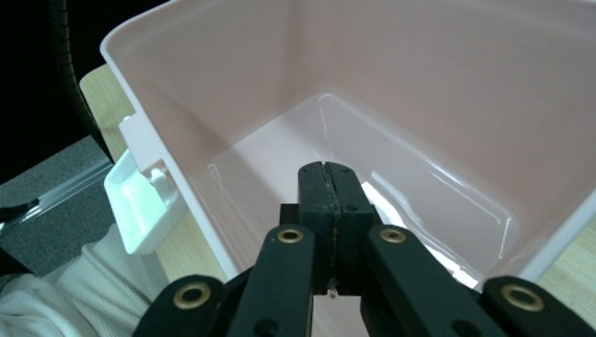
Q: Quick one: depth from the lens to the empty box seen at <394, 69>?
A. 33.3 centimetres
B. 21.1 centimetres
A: B
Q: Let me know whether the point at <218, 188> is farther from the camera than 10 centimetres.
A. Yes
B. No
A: A
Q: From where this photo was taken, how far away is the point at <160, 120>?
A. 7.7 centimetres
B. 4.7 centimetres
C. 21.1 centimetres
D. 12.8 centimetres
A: C
